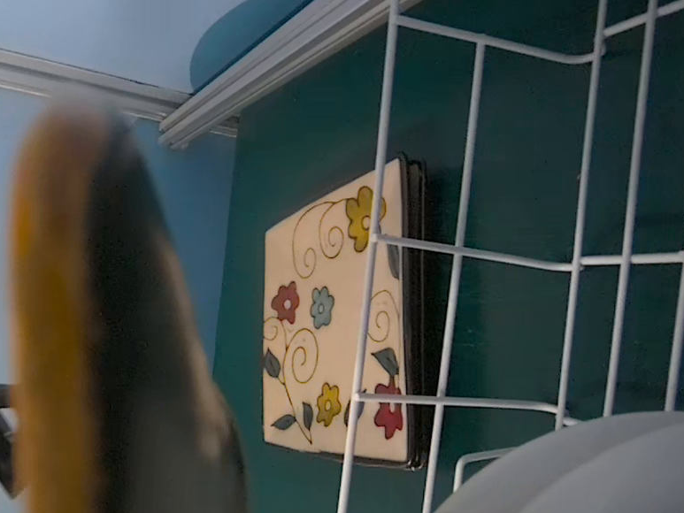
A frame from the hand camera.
Q1. Which is further into the scene, the spot at pixel column 83, row 50 or the spot at pixel column 357, row 291?
A1. Given the spot at pixel column 83, row 50 and the spot at pixel column 357, row 291, the farther one from the lens is the spot at pixel column 83, row 50.

Q2. Give the 3D distance separating the spot at pixel column 398, row 435 and the spot at pixel column 242, row 259.
A2. Measured in 3D, the distance from the spot at pixel column 398, row 435 to the spot at pixel column 242, row 259 is 35.7 cm.

Q3. The spot at pixel column 157, row 54 and the spot at pixel column 398, row 435: which of them is farther from the lens?
A3. Of the spot at pixel column 157, row 54 and the spot at pixel column 398, row 435, the more distant from the viewpoint is the spot at pixel column 157, row 54.

Q4. Find the depth of the spot at pixel column 112, row 12.
A4. The spot at pixel column 112, row 12 appears at a camera distance of 57.5 cm.

Q5. Which is closest to the camera between the spot at pixel column 407, row 271 and the spot at pixel column 242, row 259?
A5. Weighing the spot at pixel column 407, row 271 against the spot at pixel column 242, row 259 for camera distance, the nearer is the spot at pixel column 407, row 271.

